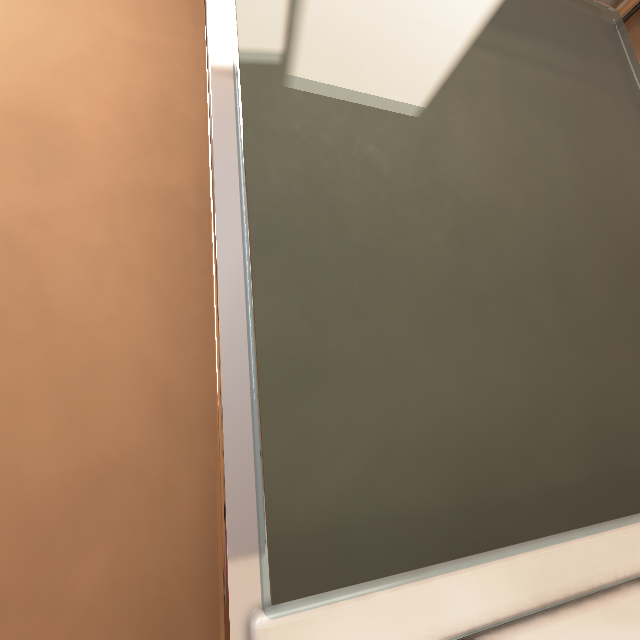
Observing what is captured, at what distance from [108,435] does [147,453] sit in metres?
0.089

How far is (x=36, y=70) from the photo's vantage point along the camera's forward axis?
42.21 inches

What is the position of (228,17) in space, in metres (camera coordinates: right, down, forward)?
(-0.221, -0.731, 1.016)

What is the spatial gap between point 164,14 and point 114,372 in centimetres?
109.3

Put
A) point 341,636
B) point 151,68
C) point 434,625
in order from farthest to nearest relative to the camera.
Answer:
point 151,68 → point 434,625 → point 341,636

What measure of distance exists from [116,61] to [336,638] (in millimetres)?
1446

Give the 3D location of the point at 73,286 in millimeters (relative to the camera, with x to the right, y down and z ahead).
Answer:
(-560, -76, 955)

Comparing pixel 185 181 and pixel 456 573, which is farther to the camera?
pixel 185 181

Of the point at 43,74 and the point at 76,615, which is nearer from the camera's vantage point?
the point at 76,615

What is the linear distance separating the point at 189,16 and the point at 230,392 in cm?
122.7

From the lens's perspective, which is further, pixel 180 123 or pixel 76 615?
pixel 180 123

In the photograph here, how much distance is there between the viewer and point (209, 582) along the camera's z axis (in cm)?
88.3

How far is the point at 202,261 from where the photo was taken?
1085mm

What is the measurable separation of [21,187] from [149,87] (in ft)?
1.487

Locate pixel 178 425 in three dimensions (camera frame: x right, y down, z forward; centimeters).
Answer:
(-32.0, 23.8, 95.0)

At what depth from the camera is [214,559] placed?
0.898 metres

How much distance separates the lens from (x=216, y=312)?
2.598 feet

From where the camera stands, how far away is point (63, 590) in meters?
0.793

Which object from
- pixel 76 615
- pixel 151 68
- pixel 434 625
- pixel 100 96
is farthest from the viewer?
pixel 151 68

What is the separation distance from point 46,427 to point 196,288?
0.436 metres

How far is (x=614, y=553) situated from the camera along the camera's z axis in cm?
92.9

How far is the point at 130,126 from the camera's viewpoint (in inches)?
44.17

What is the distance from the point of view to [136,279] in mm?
1010
